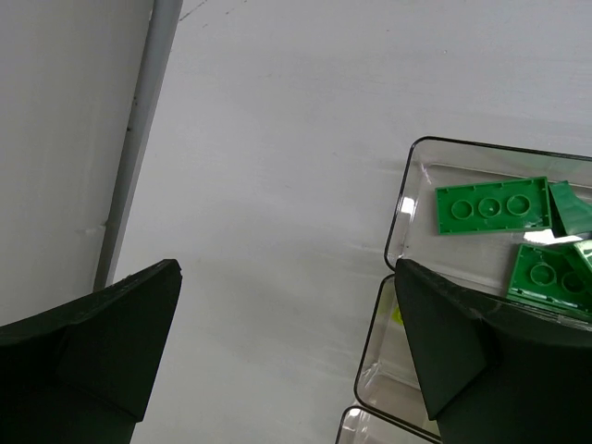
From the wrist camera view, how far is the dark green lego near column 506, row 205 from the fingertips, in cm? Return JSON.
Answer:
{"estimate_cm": 15.6}
